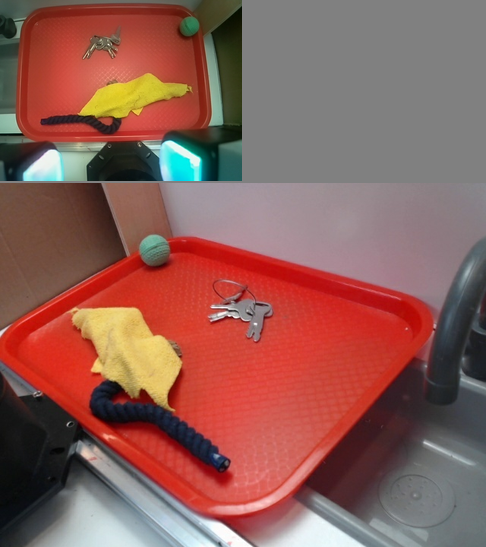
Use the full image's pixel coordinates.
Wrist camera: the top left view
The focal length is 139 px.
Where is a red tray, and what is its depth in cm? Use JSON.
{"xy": [25, 74], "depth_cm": 28.7}
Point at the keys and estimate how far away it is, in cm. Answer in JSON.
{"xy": [102, 45], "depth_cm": 30.3}
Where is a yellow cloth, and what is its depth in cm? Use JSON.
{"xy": [135, 98], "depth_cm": 27.7}
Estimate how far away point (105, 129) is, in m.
0.280
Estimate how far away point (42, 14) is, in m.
0.297
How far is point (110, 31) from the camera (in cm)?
30.7
